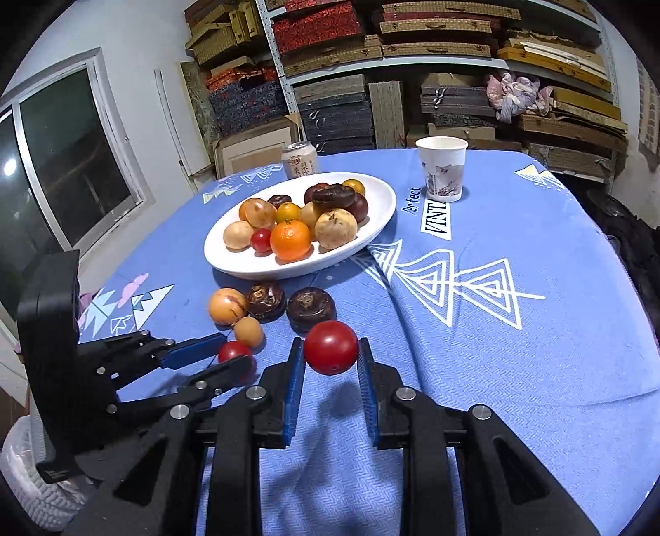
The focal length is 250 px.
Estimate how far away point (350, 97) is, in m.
1.069
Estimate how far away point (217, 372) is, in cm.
15.1
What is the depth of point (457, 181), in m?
0.300
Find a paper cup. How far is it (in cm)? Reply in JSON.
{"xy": [441, 153], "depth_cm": 27.4}
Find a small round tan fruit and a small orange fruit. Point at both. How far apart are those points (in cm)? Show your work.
Small round tan fruit: at (335, 227), depth ≈ 25.3 cm
Small orange fruit: at (289, 237), depth ≈ 26.2 cm
Difference in the image plane ≈ 4.8 cm
Depth difference = 26.2 - 25.3 = 0.9 cm
Total distance = √(difference in the image plane² + depth difference²) = √(4.8² + 0.9²) = 4.9 cm
